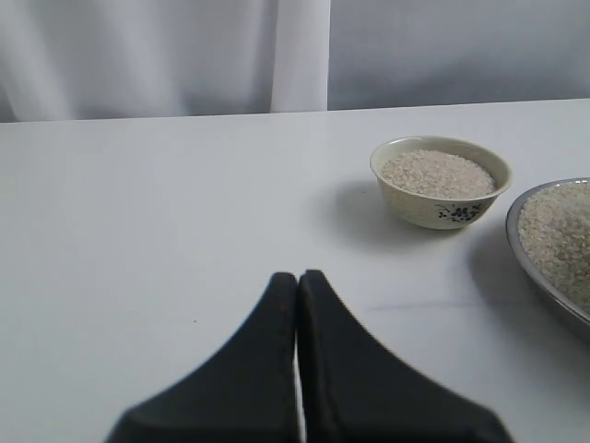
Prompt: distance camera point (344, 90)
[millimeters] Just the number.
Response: 694

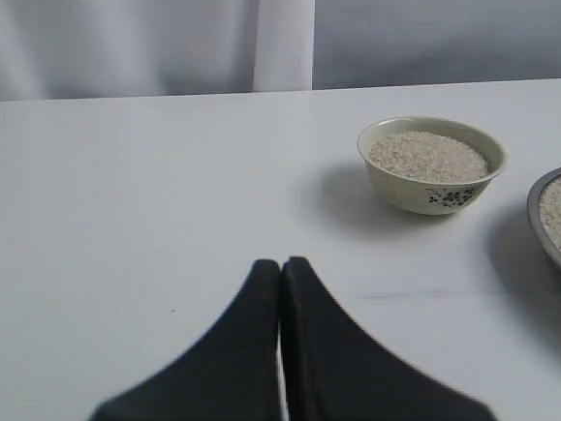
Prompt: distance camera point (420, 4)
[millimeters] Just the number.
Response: 635

